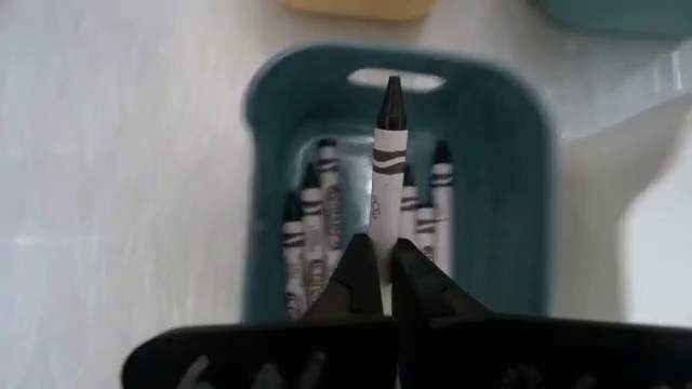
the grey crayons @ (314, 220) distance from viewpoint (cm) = 15.8
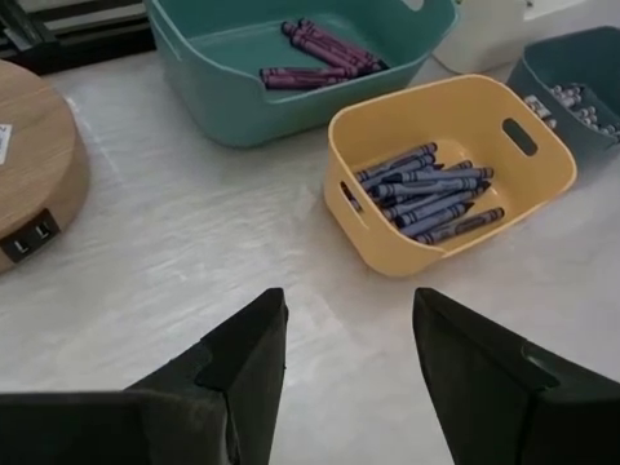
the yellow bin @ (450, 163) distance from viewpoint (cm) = 33.1
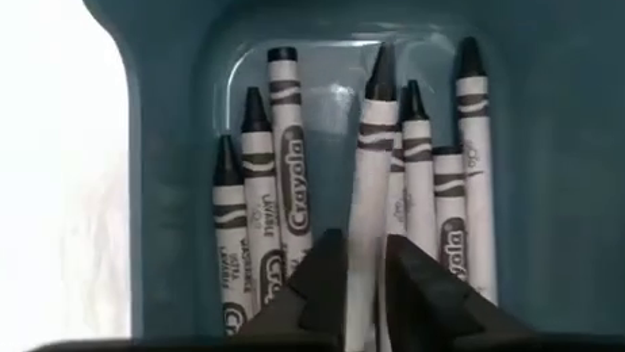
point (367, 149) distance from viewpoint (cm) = 11.6
